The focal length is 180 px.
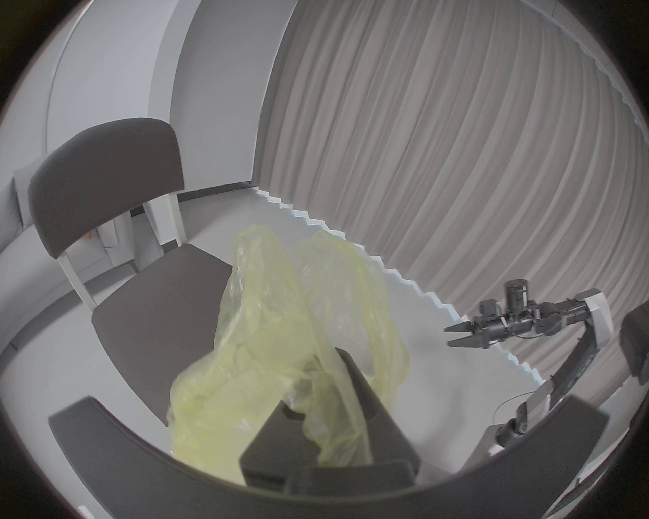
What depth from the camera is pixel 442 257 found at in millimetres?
1165

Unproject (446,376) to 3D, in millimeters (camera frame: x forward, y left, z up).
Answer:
(795, -734, -701)

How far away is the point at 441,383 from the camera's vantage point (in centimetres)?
76.0

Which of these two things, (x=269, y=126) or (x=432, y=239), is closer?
(x=432, y=239)

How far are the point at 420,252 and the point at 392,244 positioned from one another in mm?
238

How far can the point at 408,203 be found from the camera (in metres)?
1.197

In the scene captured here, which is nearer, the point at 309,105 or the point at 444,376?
the point at 444,376

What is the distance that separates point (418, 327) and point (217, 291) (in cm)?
118.3

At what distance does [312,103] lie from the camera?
1199 mm

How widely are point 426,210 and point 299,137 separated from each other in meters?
1.249

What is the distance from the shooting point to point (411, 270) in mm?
1336

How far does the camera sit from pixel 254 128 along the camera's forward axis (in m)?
1.539

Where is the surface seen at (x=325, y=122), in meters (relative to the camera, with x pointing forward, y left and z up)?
(1.229, -0.013, 1.152)

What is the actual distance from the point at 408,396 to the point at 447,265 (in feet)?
3.086

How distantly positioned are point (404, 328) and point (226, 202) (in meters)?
1.906

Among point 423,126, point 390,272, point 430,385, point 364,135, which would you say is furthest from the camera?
point 390,272

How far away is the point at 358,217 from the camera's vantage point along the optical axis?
1.411m

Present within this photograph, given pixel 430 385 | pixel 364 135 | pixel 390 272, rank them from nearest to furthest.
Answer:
1. pixel 430 385
2. pixel 364 135
3. pixel 390 272

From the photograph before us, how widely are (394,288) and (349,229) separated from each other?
2.074 ft

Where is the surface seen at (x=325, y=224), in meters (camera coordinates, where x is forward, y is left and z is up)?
(1.665, -0.015, 0.342)

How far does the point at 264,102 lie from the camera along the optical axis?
140.0 centimetres

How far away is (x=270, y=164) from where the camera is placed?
1.716 metres
